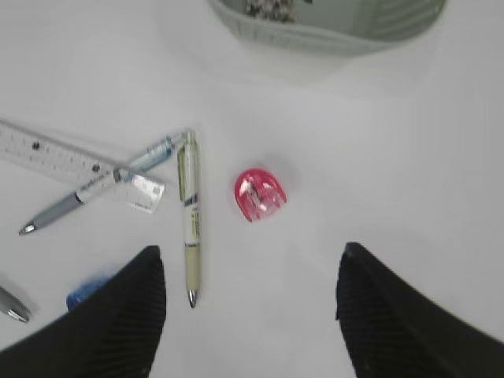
[request] Compute the distance along the gripper's forward axis from the finger tips to the ruler. [inches] A rough figure will do. Number only.
[reply] 7
[request] Robot, is the pink sharpener under 10 inches from your finger tips?
[reply] Yes
[request] How far left or right of the fingertips is the ruler (inches)? A rough figure will do.
[reply] left by 5
